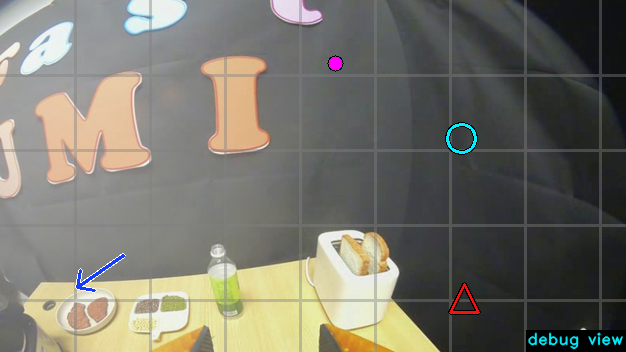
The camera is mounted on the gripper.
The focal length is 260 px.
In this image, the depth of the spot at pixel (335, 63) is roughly 71.7 centimeters.
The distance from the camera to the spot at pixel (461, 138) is 68.3 centimeters.
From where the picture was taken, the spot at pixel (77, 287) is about 46.6 centimeters away.
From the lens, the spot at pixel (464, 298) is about 62.1 centimeters away.
